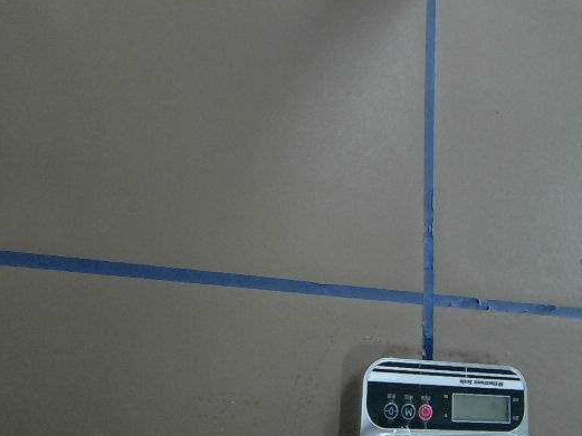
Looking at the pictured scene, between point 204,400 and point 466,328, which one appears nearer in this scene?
point 204,400

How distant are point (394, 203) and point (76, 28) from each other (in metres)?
0.286

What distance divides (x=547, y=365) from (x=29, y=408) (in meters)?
0.415

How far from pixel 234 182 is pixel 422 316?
0.629ft

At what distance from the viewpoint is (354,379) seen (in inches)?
15.96

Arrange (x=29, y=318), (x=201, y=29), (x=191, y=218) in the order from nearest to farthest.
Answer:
(x=29, y=318), (x=191, y=218), (x=201, y=29)

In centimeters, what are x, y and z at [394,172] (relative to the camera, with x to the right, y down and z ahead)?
(9.1, -4.0, 45.0)

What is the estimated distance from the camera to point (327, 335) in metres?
0.406

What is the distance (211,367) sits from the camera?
379 millimetres

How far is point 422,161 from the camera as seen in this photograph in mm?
460

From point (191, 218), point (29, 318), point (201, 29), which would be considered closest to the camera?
point (29, 318)

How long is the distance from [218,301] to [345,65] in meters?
0.233

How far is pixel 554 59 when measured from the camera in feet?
1.727

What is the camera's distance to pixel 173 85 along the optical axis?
1.352 feet

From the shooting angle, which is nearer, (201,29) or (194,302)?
(194,302)

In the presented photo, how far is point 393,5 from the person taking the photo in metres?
0.484

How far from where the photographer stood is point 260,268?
15.85 inches

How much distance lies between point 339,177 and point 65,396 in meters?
0.258

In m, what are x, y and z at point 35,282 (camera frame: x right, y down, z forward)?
(-0.173, 0.044, 0.360)

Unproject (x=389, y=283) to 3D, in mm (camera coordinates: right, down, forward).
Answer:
(82, 55, 429)

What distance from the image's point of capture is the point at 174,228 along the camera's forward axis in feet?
1.284

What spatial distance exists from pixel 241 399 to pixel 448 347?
0.584 feet

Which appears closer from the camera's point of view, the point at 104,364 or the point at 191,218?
the point at 104,364
